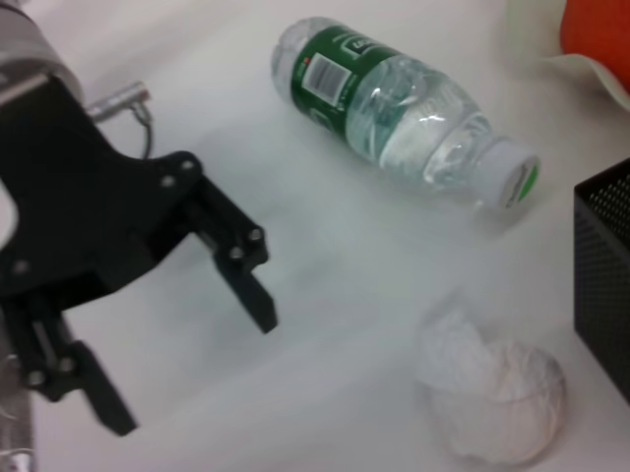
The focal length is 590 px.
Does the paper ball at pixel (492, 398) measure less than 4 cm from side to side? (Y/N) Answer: N.
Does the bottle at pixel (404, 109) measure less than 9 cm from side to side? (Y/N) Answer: Y.
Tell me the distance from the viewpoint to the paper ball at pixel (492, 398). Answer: About 26.2 cm.
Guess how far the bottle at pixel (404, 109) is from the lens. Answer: About 30.6 cm.
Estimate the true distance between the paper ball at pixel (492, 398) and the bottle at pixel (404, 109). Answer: About 14.7 cm.
